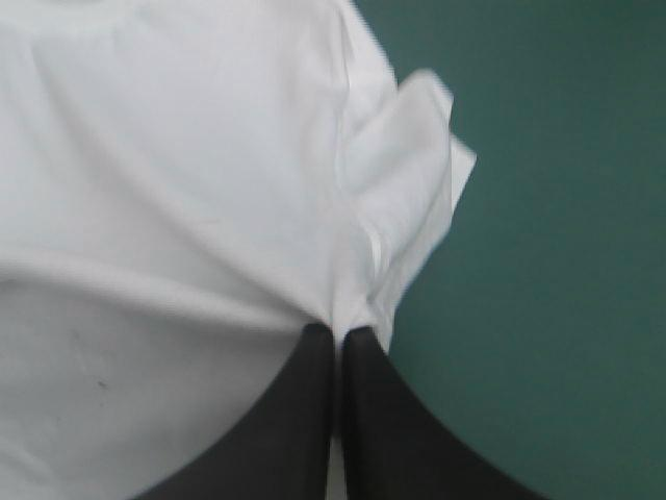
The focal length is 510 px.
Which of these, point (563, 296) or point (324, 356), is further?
point (563, 296)

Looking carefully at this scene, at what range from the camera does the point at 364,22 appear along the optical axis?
1.096ft

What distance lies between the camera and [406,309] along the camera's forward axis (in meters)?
0.314

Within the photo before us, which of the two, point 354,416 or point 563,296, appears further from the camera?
point 563,296

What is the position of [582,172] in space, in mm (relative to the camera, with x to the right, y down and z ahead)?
(156, -33, 323)

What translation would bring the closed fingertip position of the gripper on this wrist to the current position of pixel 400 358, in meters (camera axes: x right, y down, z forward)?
(0.040, 0.048, 0.188)

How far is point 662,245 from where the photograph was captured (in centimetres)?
31.8

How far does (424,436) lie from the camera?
7.5cm

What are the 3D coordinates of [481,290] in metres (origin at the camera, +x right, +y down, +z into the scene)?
(0.091, 0.039, 0.315)

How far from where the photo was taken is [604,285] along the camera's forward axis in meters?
0.315

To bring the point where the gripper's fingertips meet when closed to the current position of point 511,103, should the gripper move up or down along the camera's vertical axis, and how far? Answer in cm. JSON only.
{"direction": "up", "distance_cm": 11.0}

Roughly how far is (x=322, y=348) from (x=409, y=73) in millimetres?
263

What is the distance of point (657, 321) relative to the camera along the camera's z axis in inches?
12.31

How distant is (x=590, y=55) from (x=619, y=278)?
142mm

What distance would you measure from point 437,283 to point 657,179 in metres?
0.152

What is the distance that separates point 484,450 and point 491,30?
259 mm

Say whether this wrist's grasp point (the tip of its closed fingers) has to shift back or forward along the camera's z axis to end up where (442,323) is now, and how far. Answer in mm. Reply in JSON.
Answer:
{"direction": "forward", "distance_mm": 191}

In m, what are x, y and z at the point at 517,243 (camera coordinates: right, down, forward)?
(0.115, 0.011, 0.318)

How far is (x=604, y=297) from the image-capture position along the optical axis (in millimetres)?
314

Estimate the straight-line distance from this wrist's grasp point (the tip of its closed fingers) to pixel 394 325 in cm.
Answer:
19.6

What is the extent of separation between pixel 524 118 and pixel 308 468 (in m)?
0.305

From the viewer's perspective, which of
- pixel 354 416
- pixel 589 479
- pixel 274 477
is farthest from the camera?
pixel 589 479

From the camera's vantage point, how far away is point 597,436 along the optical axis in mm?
304

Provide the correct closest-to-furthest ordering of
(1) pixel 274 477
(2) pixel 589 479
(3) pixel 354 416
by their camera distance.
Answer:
(1) pixel 274 477, (3) pixel 354 416, (2) pixel 589 479

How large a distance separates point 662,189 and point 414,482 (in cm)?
32.9

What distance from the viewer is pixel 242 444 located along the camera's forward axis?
0.236 feet

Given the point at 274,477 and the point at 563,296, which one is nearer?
the point at 274,477
